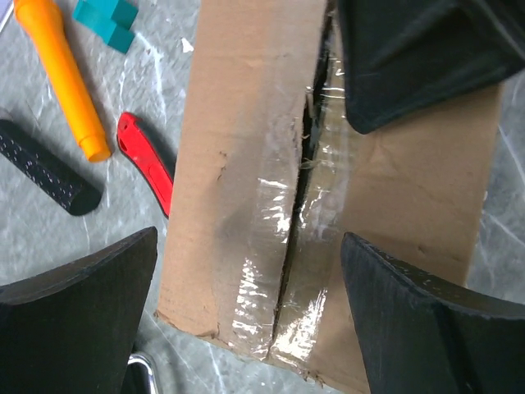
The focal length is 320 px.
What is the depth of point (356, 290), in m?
0.123
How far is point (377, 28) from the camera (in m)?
0.109
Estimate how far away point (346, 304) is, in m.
0.158
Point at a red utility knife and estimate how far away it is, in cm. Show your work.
Location: (139, 144)
Edges: (139, 169), (166, 151)
Size in the image = √((166 - 139)² + (169 - 151)²) = 32 px
Real size ≈ 3.4 cm
Distance = focal length · real size / size in the image = 320 · 3.4 / 32 = 34.0 cm
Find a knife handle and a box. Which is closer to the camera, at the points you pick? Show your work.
Knife handle: pixel (71, 192), depth ≈ 34.6 cm
Box: pixel (252, 285), depth ≈ 17.4 cm
Compare the depths: 17.4 < 34.6
Answer: box
